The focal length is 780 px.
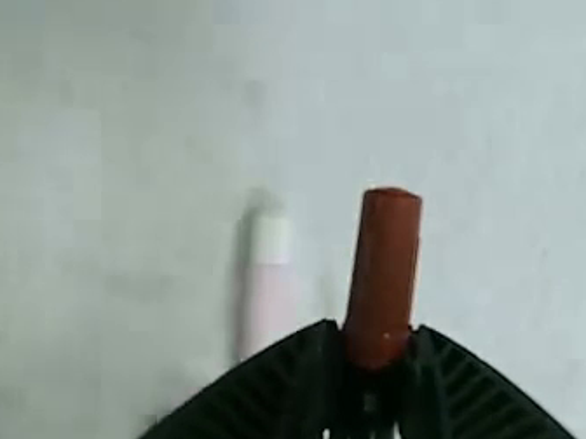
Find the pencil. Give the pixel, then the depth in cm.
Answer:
(386,255), 13.4 cm

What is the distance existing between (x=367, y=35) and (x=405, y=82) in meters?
0.020

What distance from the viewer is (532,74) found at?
265 mm

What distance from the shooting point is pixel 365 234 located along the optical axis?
0.136 metres

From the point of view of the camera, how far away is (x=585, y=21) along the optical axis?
26.6 centimetres

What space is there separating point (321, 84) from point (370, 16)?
28mm

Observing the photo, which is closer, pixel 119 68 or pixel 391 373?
pixel 391 373

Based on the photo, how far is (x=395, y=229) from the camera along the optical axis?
0.134 meters

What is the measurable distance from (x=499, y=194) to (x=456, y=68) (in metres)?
0.046

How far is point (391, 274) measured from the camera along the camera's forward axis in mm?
134

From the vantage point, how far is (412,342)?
5.11 inches

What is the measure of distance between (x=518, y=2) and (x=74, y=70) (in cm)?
14.7

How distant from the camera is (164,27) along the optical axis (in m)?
0.255

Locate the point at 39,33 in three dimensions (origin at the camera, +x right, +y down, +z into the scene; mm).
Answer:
(-76, -57, 253)

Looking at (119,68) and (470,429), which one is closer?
(470,429)

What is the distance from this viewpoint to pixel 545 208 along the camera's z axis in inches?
10.57

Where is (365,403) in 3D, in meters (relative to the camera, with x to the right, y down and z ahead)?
(0.012, 0.031, 0.131)
